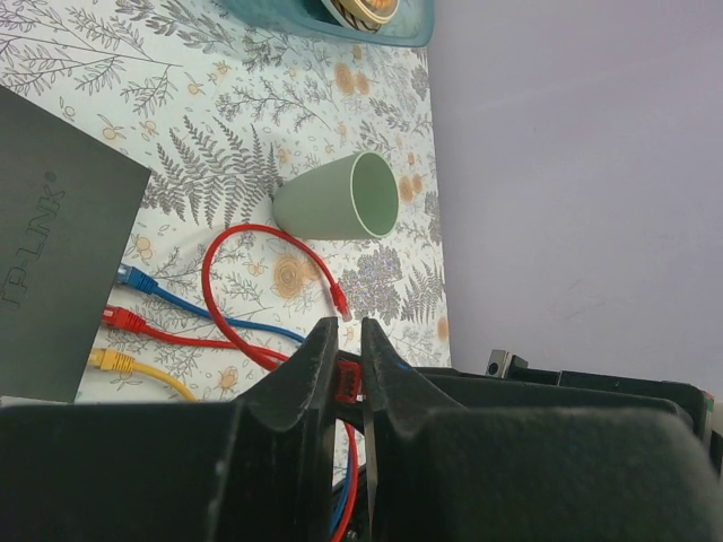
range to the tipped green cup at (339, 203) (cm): 36.7
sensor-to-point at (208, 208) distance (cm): 37.1
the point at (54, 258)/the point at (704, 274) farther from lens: point at (704, 274)
